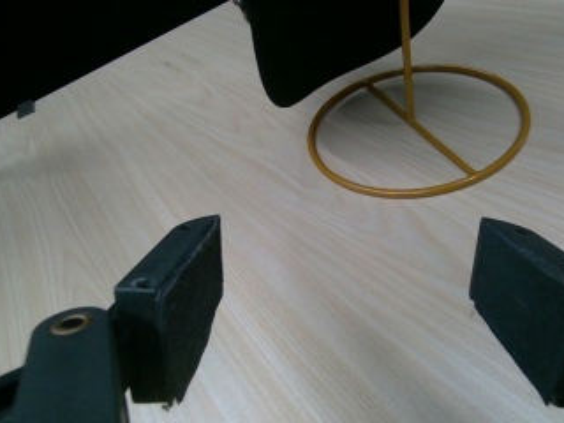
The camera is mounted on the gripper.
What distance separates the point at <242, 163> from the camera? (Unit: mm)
313 mm
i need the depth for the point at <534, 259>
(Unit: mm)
72 mm
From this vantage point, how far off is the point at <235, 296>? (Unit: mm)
225 mm
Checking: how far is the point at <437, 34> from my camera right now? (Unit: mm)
363 mm
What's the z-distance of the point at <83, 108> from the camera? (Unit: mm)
484 mm
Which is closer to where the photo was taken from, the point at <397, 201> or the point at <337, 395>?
The point at <337, 395>
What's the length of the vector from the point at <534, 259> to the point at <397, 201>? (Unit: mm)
168 mm
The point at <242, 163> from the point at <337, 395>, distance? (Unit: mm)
195 mm
